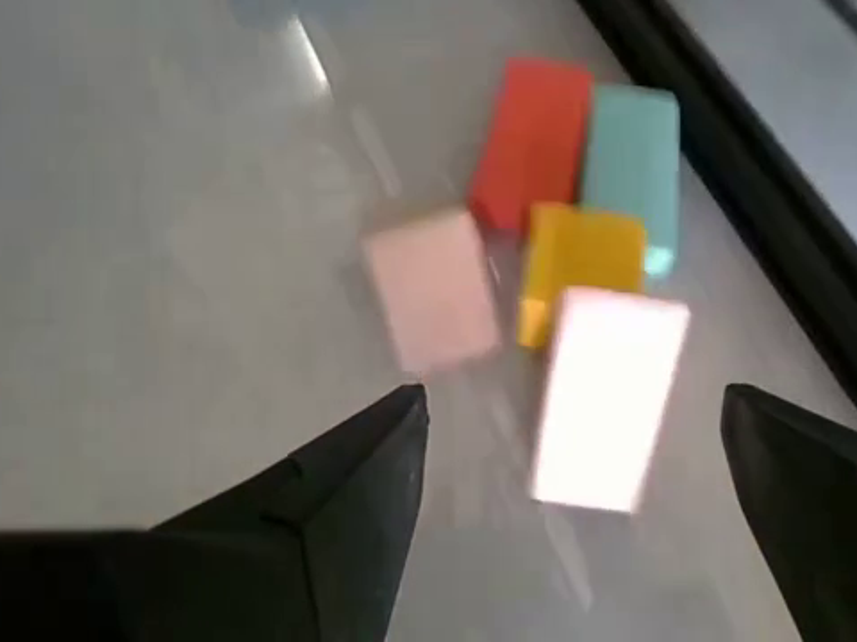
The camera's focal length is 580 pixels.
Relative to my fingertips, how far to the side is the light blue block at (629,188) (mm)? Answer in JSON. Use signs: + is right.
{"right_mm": 24}
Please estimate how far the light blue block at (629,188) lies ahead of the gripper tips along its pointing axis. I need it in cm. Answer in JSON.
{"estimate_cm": 8}
